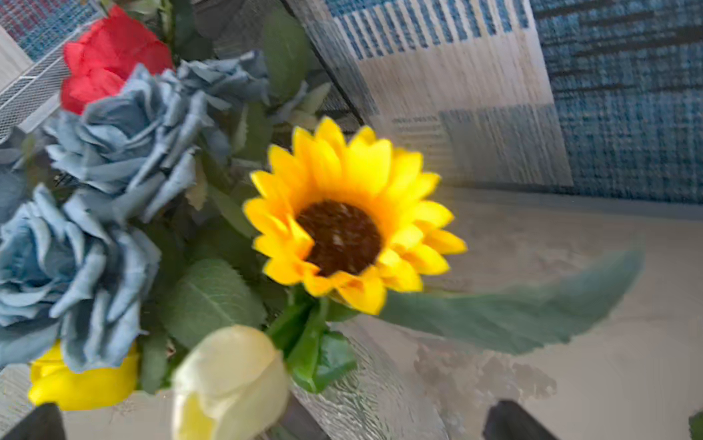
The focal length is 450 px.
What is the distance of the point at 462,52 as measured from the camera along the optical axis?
49.7cm

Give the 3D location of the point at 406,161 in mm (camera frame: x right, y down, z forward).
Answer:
(19, -21, 171)

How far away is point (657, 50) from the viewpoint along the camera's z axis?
41.6 cm

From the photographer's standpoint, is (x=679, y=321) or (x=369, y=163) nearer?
(x=369, y=163)

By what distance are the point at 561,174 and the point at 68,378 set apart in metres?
0.530

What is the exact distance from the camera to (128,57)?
9.84 inches

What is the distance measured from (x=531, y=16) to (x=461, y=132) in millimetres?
165

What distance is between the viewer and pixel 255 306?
0.643 feet

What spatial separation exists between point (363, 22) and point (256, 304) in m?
0.413

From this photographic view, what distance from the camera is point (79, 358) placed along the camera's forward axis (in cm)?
17.4

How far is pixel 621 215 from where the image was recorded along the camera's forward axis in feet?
1.679

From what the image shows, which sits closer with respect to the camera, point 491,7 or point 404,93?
point 491,7

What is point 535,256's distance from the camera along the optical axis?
1.706ft

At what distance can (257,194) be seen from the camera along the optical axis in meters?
0.219

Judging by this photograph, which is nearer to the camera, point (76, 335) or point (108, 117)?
point (76, 335)

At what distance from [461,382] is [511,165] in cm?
25.2

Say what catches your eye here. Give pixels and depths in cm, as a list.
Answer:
- smaller sunflower (347, 231): 17.2 cm
- yellow tulip bud (79, 380): 18.2 cm
- cream tulip (227, 390): 13.6 cm

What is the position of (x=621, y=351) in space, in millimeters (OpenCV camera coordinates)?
(220, 99, 431)
